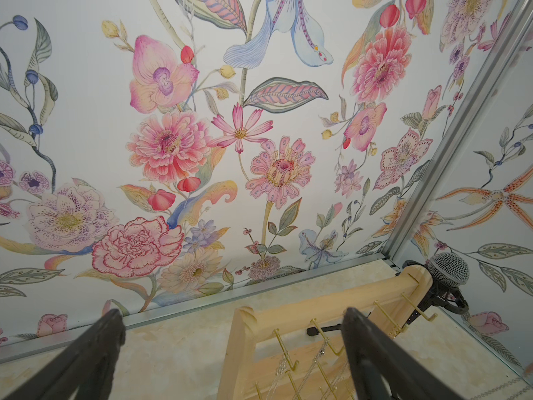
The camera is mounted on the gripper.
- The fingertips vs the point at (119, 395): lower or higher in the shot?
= higher
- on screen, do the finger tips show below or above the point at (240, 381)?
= above
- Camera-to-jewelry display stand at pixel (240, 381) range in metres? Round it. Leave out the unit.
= 0.20
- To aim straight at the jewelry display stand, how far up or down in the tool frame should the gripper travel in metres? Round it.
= down: 0.14
